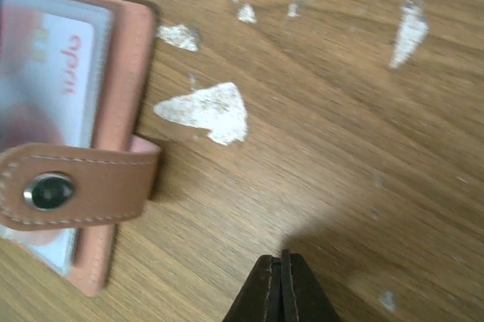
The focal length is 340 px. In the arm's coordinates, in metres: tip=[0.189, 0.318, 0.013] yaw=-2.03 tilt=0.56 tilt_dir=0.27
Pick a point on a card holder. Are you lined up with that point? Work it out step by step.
Card holder: pixel (57, 186)
Spot straight below the gripper: (283, 272)
Offset right in the image ~ -0.046 m
Offset up in the image ~ 0.026 m
Image right, in the arm's axes = (cos(yaw), sin(yaw)) = (cos(-2.03), sin(-2.03)) = (-0.443, -0.896)
Image up, in the arm's axes = (-sin(yaw), cos(yaw)) = (0.896, -0.443)
Move = offset right * image right + offset up * image up = -0.046 * (-0.443, -0.896) + 0.026 * (0.896, -0.443) = (0.044, 0.030) m
New position = tip + move = (0.189, 0.318) + (0.044, 0.030) = (0.233, 0.348) m
Length of the move = sqrt(0.044**2 + 0.030**2) = 0.053 m
Lined up (within 0.02 m)? 0.053 >= 0.02, so no
